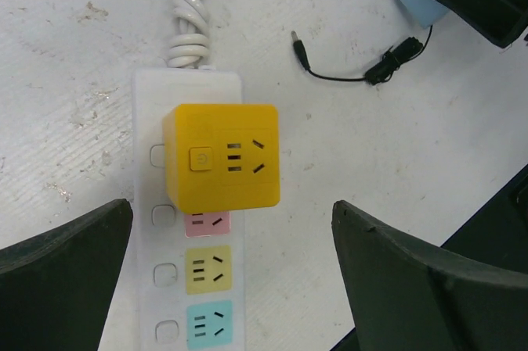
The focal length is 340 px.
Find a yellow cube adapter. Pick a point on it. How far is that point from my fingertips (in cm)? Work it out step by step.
Where the fingertips would meet: at (230, 206), depth ≈ 14.9 cm
Yellow cube adapter: at (219, 136), depth ≈ 18.4 cm
Forward = object depth − fingertip depth = 18.4 − 14.9 = 3.5 cm
Right of the fingertips ≈ -0.7 cm
Down from the fingertips ≈ -3.4 cm
Straight-line distance = √(forward² + right² + down²) = √(3.5² + (-0.7)² + (-3.4)²) = 4.9 cm
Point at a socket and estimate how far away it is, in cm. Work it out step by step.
Location: (207, 260)
Opposite edges: (186, 271), (231, 268)
Size in pixels = √((231 − 186)² + (271 − 268)²) = 45 px
Physical size ≈ 3.3 cm
Depth = focal length × physical size ÷ size in pixels = 340 × 3.3 ÷ 45 = 24.9 cm
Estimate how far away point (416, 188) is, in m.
0.335
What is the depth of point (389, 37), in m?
0.319
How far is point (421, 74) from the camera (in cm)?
33.1
